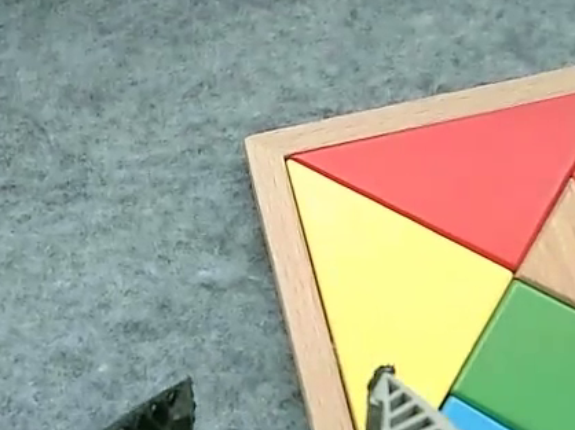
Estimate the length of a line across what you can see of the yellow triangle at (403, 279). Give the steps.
Actual size ≈ 4.4 cm
Endpoints: (322, 301), (485, 259)
Size in pixels = sqrt((485 - 322)^2 + (301 - 259)^2) = 168 px
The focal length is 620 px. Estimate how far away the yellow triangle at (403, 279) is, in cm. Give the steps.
Distance = focal length * actual size / size in pixels = 620 * 4.4 / 168 = 16.2 cm
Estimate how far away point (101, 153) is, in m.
0.20
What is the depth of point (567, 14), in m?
0.20
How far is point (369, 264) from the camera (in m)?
0.17
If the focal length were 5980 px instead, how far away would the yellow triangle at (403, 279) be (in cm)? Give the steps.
Distance = focal length * actual size / size in pixels = 5980 * 4.4 / 168 = 156.6 cm
